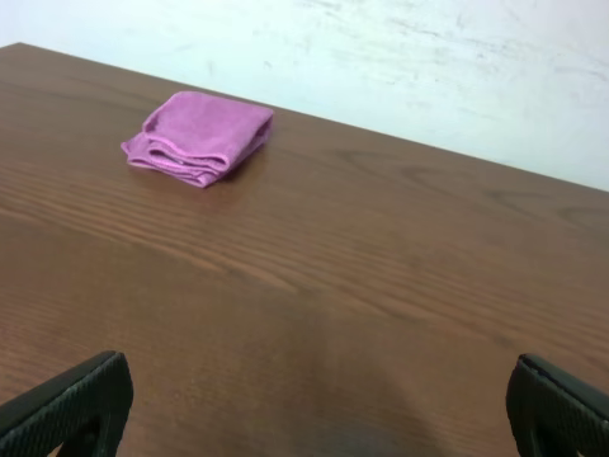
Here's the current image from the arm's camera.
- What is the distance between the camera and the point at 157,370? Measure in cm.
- That's 25.7 cm.
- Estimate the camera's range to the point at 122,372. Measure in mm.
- Around 95 mm.
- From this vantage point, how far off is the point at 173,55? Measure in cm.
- It's roughly 62.9 cm from the lens.
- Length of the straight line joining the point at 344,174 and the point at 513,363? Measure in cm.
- ~26.9 cm
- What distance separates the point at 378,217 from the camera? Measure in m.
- Around 0.428 m.
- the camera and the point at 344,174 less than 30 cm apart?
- nope
